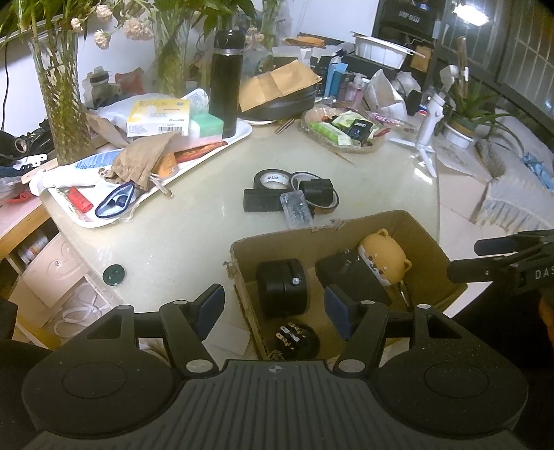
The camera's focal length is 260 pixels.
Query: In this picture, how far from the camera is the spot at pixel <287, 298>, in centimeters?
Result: approximately 23.0 centimeters
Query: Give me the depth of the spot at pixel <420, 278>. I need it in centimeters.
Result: approximately 29.0 centimeters
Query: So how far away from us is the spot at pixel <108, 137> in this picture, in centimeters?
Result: approximately 37.4 centimeters
